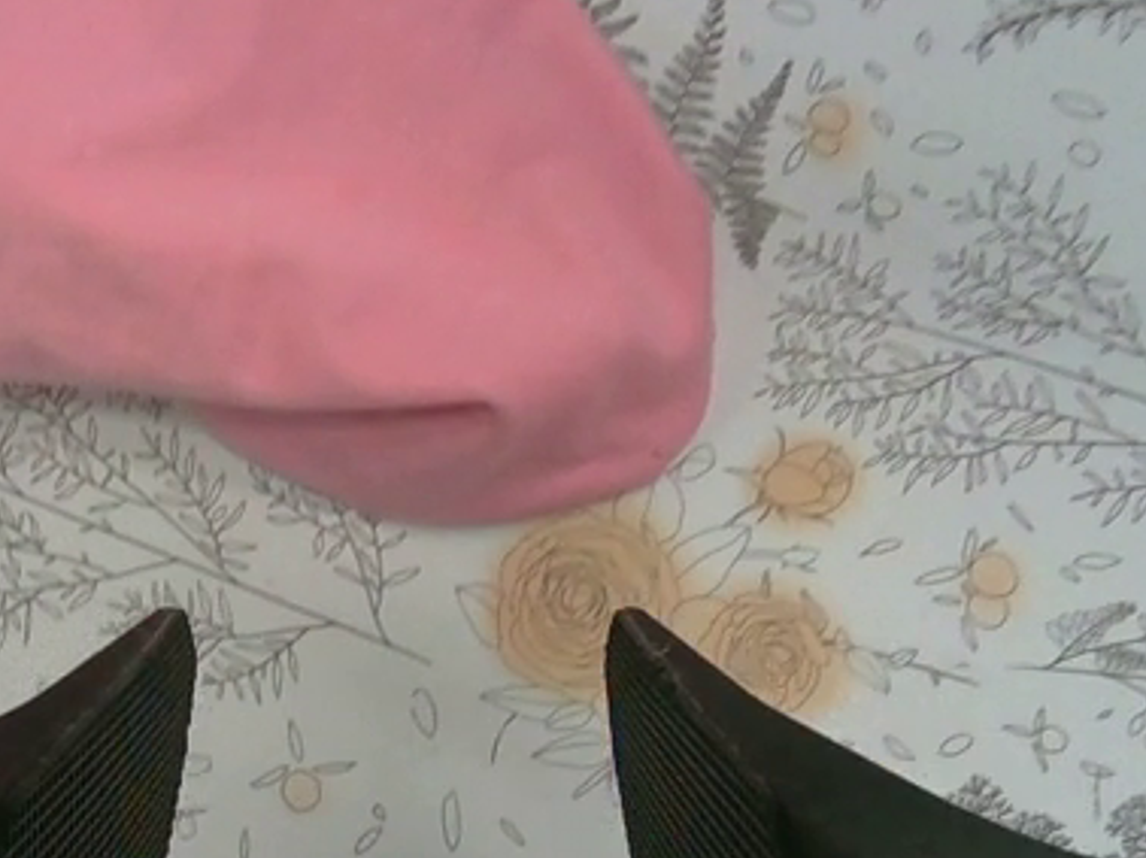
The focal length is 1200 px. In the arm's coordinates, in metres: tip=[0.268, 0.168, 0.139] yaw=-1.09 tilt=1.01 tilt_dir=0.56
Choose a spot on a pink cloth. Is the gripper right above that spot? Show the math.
Pink cloth: pixel (147, 68)
Going straight down, the gripper lands at: (468, 639)
Error right in the picture ≈ -0.060 m
Error up in the picture ≈ 0.112 m
Picture right, in the arm's axes = (cos(yaw), sin(yaw)) = (cos(-1.09), sin(-1.09)) = (0.462, -0.887)
Picture up, in the arm's axes = (-sin(yaw), cos(yaw)) = (0.887, 0.462)
Move = error right × picture right + error up × picture up = -0.060 × (0.462, -0.887) + 0.112 × (0.887, 0.462) = (0.072, 0.105) m
Goal = tip + move = (0.268, 0.168) + (0.072, 0.105) = (0.340, 0.273) m
Distance to move = √(0.072² + 0.105²) = 0.127 m
Lined up (within 0.02 m)? 0.127 ≥ 0.02, so no
